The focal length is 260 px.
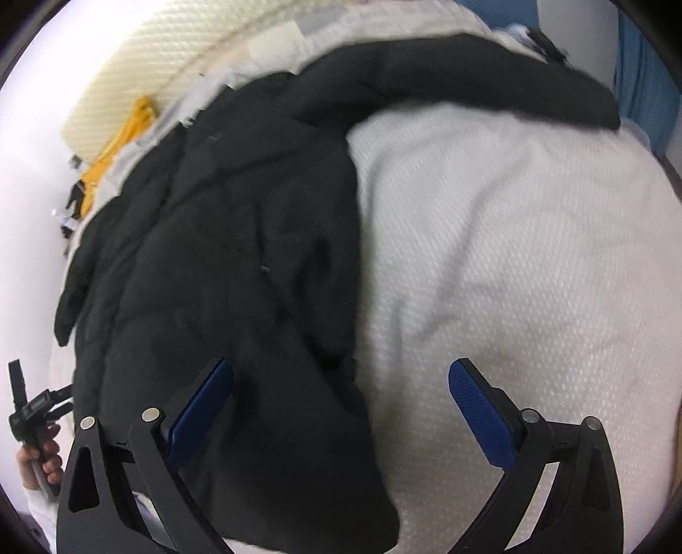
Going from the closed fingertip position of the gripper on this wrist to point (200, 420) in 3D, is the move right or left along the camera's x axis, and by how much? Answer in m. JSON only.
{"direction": "left", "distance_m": 0.053}

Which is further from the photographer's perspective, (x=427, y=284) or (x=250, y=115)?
(x=250, y=115)

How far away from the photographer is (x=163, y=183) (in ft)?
1.17

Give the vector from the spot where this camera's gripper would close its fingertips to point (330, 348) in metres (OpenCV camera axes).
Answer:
(-0.006, 0.000, 0.019)

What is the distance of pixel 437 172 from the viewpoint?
0.20 m

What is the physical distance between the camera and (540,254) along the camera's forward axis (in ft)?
0.46

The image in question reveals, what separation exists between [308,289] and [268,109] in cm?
26.8

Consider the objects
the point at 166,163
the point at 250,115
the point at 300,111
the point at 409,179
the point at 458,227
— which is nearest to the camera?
the point at 458,227

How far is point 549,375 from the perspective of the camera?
108mm

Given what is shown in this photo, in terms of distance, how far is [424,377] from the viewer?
0.470ft

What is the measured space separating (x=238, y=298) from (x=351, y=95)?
0.22 meters

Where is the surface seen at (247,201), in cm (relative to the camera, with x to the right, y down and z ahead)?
(-8.5, -7.7, 22.4)

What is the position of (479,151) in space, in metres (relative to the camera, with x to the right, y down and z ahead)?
(0.132, -0.126, 0.197)

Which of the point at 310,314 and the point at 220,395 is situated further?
the point at 310,314

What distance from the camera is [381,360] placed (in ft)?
0.52

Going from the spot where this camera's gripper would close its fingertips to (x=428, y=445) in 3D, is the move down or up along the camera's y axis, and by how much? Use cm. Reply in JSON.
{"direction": "down", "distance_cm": 5.5}

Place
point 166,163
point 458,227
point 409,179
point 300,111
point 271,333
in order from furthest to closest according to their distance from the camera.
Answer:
1. point 166,163
2. point 300,111
3. point 409,179
4. point 458,227
5. point 271,333

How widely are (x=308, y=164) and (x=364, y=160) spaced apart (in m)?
0.05

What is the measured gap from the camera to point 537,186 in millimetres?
165

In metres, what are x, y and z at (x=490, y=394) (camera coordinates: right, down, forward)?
(0.056, 0.040, 0.079)

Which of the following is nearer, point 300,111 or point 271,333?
point 271,333

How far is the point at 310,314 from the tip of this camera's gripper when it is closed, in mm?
39

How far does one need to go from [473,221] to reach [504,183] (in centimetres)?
5.5

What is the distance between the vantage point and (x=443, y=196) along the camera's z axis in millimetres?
191

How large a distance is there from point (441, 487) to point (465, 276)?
0.444 ft

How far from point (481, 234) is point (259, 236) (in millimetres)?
169

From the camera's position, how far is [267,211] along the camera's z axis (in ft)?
0.68
